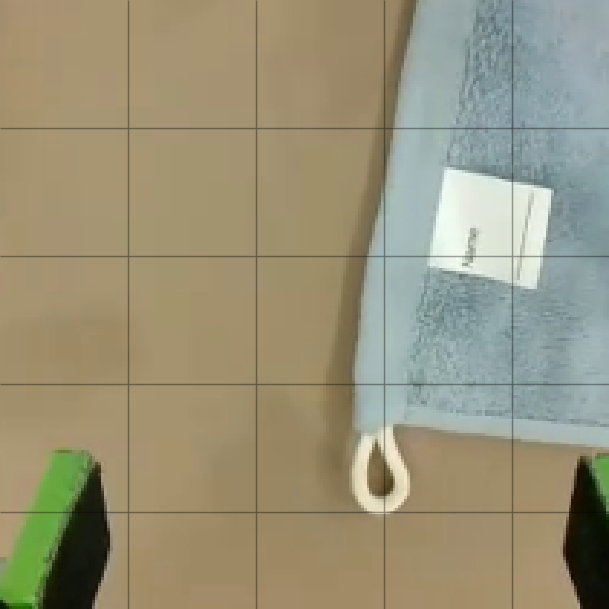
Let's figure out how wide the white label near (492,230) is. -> 3.5cm
